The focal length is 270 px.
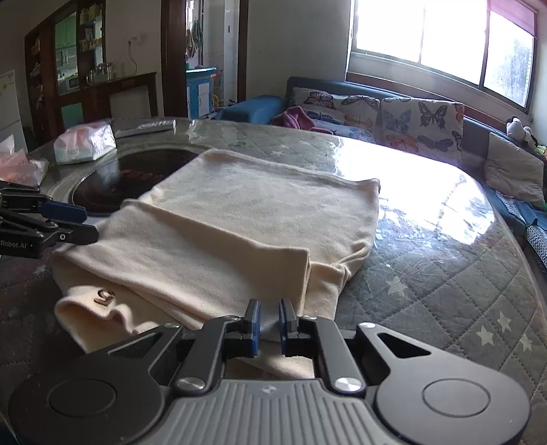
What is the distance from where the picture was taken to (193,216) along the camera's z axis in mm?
275

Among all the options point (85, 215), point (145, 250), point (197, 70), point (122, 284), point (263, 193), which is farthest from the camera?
point (197, 70)

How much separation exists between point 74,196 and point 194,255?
0.908 ft

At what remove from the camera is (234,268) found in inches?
7.88

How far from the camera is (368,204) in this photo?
308mm

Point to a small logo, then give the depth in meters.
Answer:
[104,296], 0.159 meters

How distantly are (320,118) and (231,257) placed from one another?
1.629 metres

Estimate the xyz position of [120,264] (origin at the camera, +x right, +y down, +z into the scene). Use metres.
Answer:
(-0.125, 0.032, 0.190)

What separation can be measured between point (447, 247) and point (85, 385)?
330 millimetres

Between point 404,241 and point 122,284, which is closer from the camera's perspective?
point 122,284

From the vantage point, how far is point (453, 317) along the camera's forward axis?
0.181 meters

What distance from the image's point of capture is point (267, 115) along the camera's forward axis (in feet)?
4.961

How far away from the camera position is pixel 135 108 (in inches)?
90.28

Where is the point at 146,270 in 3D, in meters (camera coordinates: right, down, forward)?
(-0.101, 0.037, 0.192)

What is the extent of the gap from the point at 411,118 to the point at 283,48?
3.484ft

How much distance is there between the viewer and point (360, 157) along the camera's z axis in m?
0.472

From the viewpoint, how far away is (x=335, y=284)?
19.0 cm

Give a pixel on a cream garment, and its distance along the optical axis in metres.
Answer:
(251, 215), 0.279 metres

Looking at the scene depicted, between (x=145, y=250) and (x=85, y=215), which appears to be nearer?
(x=145, y=250)

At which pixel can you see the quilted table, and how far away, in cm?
(431,280), 21.7 cm
